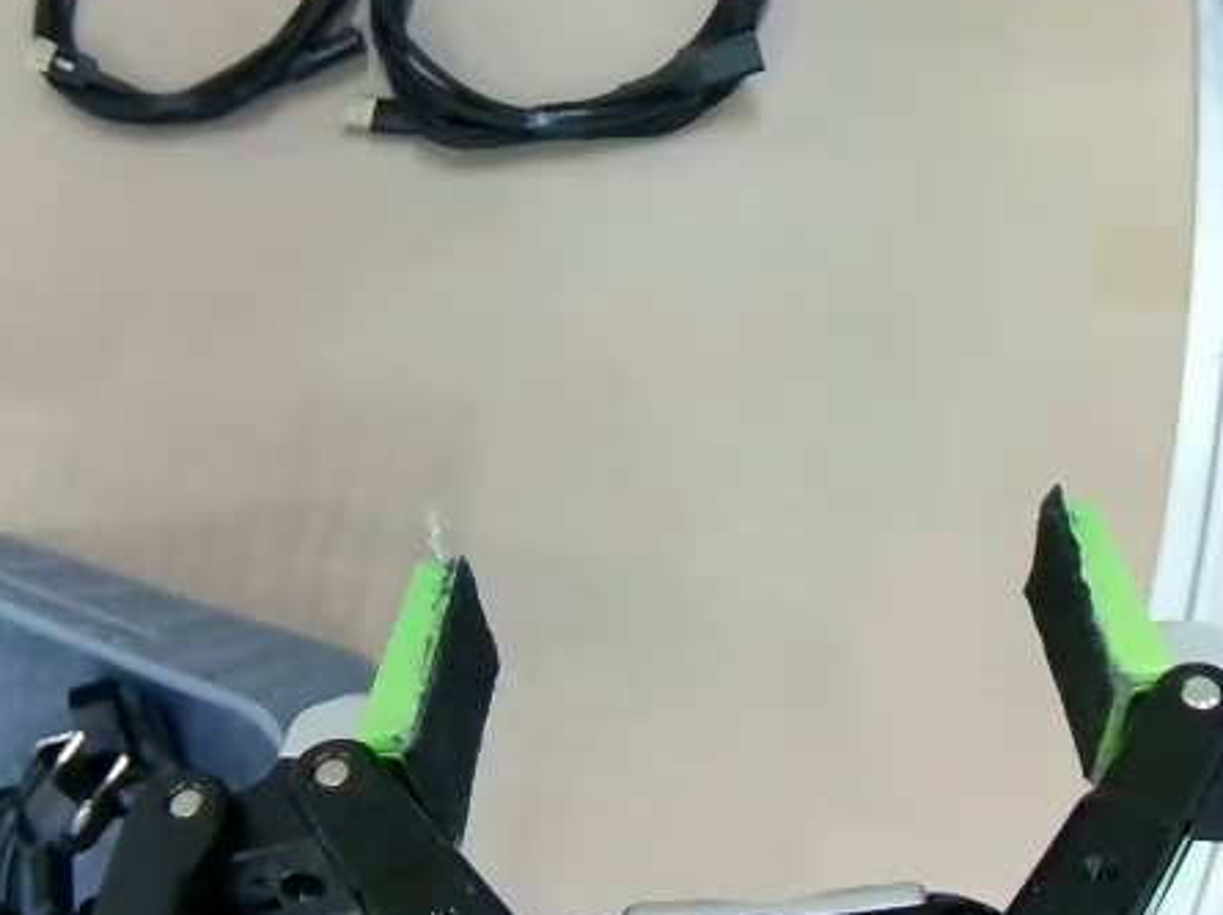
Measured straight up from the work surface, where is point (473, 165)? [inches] 0.0
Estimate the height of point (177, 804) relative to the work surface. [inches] 10.6
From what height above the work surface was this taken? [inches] 14.4
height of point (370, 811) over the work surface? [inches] 10.7
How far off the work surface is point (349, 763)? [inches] 10.4
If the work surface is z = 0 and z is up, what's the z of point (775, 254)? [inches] 0.0
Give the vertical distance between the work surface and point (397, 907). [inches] 11.1
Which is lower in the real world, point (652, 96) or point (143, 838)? point (652, 96)
